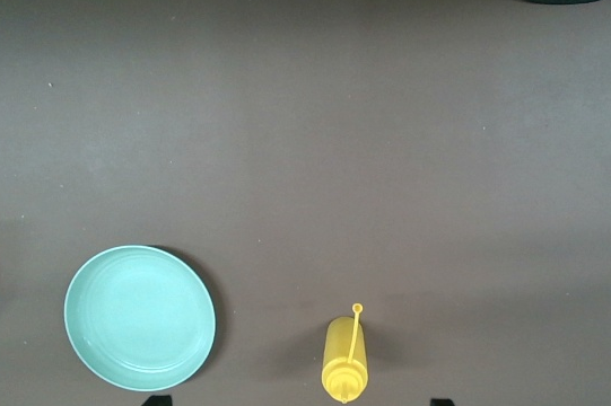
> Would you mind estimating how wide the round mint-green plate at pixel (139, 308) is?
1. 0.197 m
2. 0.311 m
1
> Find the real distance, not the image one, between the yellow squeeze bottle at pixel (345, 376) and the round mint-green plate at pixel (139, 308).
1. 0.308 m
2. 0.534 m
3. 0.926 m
1
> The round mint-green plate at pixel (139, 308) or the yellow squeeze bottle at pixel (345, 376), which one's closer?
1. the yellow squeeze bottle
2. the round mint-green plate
1
